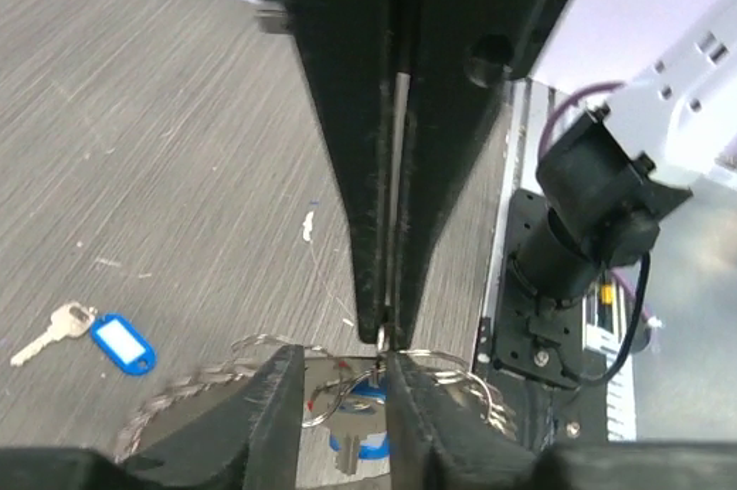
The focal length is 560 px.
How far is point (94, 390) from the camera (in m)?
0.330
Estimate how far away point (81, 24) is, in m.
0.517
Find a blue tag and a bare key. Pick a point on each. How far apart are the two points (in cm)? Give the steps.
Blue tag: at (115, 334), depth ≈ 34.9 cm
Bare key: at (71, 320), depth ≈ 34.9 cm
Gap across the image ≈ 3.0 cm
Depth gap = 34.9 - 34.9 = 0.0 cm
Distance = √(gap across the image² + depth gap²) = √(3.0² + 0.0²) = 3.0 cm
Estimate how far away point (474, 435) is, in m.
0.086
